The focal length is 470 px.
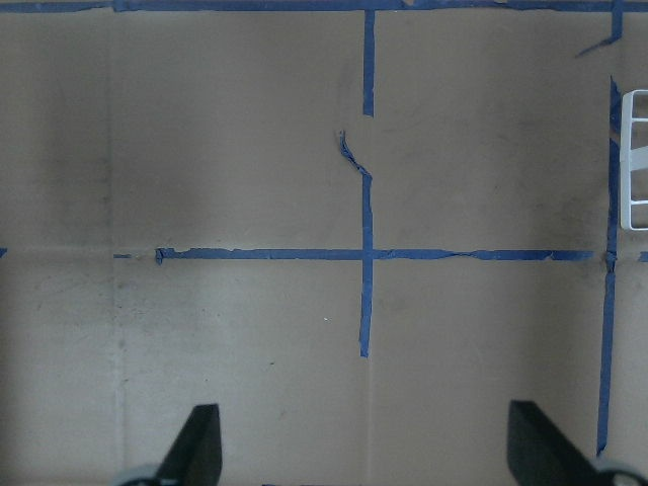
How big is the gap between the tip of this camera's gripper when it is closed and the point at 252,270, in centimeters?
31.6

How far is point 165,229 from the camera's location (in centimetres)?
46.0

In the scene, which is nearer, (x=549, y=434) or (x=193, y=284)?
(x=549, y=434)

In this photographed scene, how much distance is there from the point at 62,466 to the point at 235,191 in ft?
1.09

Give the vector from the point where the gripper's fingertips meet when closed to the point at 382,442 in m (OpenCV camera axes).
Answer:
(0.042, 0.144, 0.310)

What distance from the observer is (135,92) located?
45.3 cm

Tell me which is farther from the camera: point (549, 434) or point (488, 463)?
point (488, 463)

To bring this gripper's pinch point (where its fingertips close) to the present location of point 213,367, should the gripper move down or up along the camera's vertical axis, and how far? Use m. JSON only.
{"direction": "down", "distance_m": 0.067}

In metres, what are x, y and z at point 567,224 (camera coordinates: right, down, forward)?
(0.232, -0.015, 0.457)

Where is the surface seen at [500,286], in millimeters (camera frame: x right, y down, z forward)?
(168, 45, 461)

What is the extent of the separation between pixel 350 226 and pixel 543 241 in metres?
0.19

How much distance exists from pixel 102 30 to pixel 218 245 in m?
0.23

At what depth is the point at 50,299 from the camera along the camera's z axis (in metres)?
0.46

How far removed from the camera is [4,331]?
1.530 feet

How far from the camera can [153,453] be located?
0.47m

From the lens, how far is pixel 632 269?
0.46 meters

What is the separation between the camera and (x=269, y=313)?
1.522 feet

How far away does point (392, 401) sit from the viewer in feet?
1.53

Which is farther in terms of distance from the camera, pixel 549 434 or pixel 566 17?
pixel 566 17

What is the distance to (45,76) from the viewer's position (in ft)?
1.49

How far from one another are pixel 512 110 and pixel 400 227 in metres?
0.16

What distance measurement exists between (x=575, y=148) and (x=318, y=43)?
0.882 ft

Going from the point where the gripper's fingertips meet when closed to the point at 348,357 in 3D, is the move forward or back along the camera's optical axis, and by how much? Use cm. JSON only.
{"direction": "forward", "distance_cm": 30.6}

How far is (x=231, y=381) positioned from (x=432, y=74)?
14.19 inches

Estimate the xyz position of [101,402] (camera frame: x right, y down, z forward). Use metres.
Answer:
(-0.230, 0.164, 0.469)
